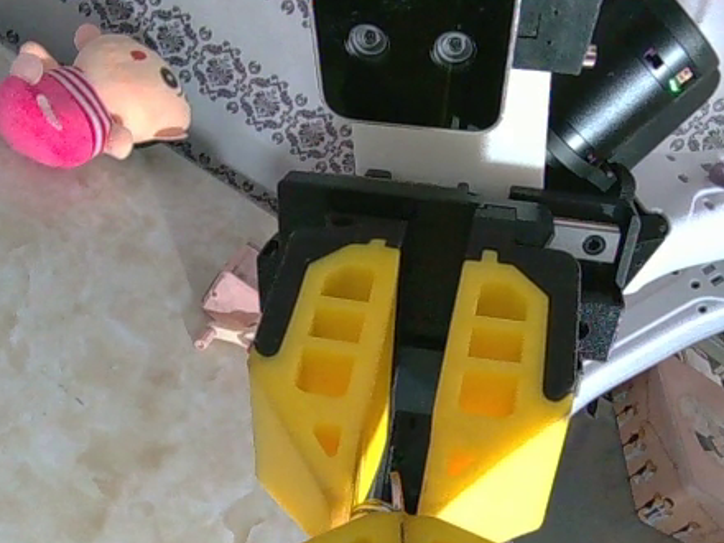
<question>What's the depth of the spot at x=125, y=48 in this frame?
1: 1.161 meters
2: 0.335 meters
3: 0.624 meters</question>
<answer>3</answer>
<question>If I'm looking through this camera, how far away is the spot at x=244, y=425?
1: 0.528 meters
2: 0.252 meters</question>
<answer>1</answer>
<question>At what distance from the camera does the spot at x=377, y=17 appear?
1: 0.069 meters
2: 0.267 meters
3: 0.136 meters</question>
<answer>3</answer>
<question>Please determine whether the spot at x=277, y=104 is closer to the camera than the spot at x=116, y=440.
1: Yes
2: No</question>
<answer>2</answer>
